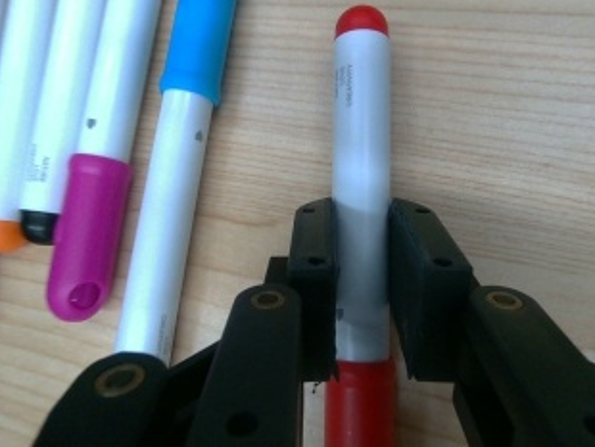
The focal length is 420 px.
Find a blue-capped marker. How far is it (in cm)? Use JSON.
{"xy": [206, 8], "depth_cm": 12.0}
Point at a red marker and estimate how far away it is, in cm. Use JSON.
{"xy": [361, 394], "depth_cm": 8.7}
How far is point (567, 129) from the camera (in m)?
0.114
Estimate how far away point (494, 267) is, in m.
0.113
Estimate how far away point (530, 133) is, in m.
0.115
